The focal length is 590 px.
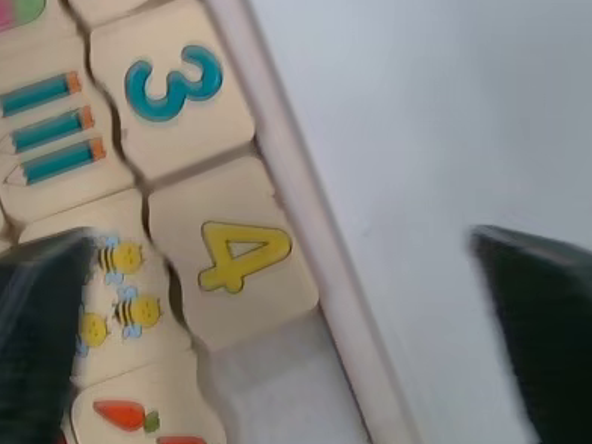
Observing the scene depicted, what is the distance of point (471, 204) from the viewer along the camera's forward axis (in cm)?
14.0

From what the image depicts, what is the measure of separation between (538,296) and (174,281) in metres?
0.07

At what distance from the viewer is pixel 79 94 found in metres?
0.12

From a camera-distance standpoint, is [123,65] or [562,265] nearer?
[562,265]

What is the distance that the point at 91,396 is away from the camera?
0.12 metres

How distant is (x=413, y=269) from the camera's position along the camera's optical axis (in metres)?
0.14

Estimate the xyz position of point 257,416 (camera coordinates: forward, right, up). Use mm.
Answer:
(125, -8, -41)

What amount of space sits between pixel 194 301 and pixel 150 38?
0.06 meters

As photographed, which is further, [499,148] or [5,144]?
[499,148]

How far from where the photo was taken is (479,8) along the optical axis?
0.477 ft

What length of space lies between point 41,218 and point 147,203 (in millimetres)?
22

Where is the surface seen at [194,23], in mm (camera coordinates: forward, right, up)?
(130, -23, 44)

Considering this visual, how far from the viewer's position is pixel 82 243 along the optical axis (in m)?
0.10

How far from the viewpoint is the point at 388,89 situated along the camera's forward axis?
0.457 ft

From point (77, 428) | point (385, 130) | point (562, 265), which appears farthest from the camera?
point (385, 130)

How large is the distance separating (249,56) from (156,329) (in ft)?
0.21

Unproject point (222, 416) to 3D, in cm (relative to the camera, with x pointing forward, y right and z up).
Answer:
(12.3, -1.5, -4.1)

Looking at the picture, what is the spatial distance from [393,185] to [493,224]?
25 mm

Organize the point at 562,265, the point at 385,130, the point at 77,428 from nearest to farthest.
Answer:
1. the point at 562,265
2. the point at 77,428
3. the point at 385,130

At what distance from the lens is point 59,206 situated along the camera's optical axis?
12.0 cm

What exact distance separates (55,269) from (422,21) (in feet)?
0.34

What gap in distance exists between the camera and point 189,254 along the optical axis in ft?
0.41

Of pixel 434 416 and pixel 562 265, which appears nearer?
pixel 562 265
